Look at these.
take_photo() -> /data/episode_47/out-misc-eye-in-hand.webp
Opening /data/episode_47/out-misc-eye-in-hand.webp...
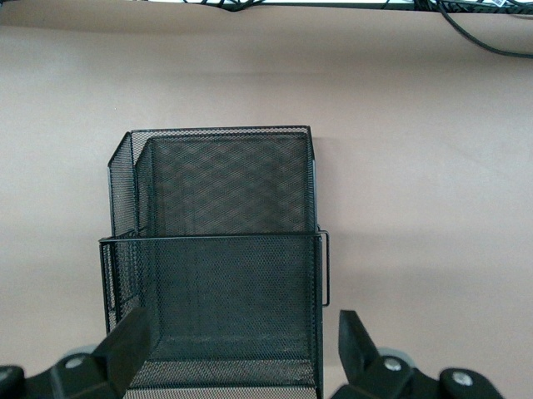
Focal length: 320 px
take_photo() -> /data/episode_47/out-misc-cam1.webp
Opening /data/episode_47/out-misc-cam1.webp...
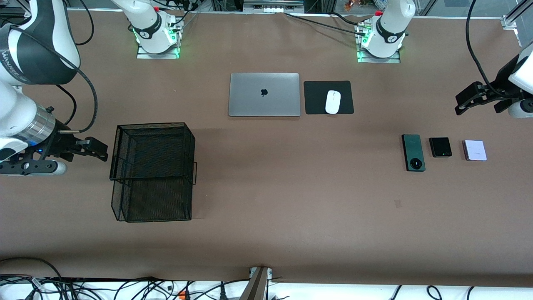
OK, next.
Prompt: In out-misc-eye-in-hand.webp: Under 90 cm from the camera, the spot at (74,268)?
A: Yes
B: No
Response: A

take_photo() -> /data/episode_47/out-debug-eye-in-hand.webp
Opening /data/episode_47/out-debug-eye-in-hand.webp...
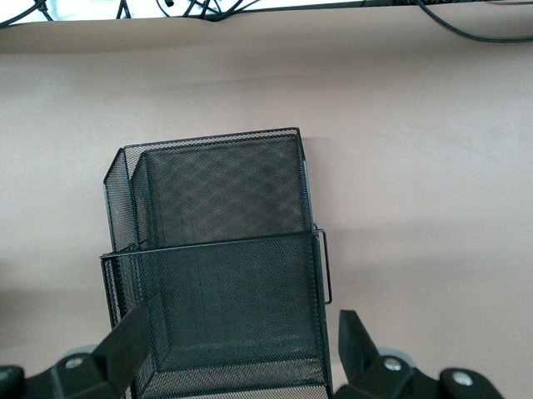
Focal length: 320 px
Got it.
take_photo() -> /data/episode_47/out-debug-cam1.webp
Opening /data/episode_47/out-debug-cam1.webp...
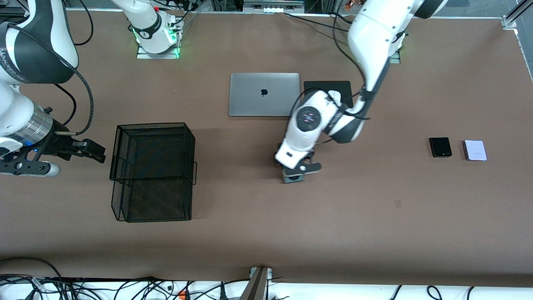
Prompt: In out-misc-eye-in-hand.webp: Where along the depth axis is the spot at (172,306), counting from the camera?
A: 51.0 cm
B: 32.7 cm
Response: A

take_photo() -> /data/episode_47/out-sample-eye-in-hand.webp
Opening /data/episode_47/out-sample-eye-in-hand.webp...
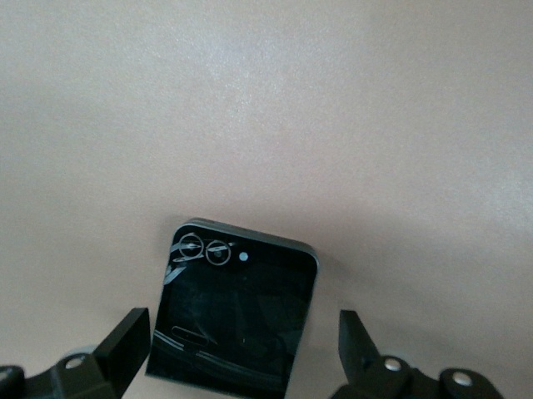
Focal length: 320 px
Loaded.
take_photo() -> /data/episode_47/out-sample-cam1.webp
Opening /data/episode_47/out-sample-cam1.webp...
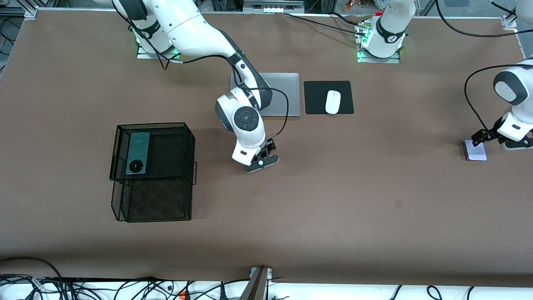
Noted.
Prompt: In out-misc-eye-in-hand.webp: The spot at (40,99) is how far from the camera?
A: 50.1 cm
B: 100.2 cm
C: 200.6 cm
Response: A

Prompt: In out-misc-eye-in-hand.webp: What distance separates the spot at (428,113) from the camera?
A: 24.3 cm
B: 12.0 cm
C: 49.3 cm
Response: C

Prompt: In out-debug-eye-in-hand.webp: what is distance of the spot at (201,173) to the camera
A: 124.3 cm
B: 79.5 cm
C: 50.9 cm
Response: C

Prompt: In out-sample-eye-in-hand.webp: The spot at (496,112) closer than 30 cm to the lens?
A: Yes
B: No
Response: A

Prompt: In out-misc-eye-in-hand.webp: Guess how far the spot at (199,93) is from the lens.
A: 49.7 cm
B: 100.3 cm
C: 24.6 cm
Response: A

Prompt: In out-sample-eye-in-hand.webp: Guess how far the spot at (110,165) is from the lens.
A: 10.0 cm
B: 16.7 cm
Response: B

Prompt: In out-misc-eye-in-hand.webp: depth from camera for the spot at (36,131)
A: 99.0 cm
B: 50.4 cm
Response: B

